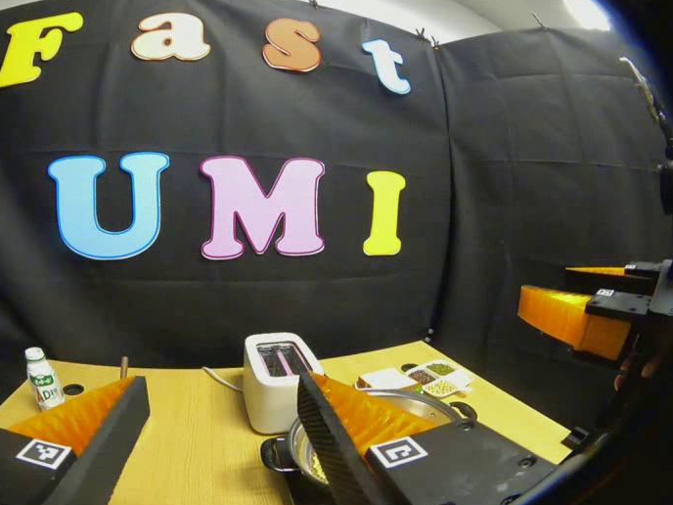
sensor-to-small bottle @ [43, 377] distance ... 13.3 inches.
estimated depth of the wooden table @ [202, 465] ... 15.7 inches.
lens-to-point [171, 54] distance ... 25.5 inches.
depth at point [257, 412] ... 19.6 inches.
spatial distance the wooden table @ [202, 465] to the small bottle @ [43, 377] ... 13.8 inches.
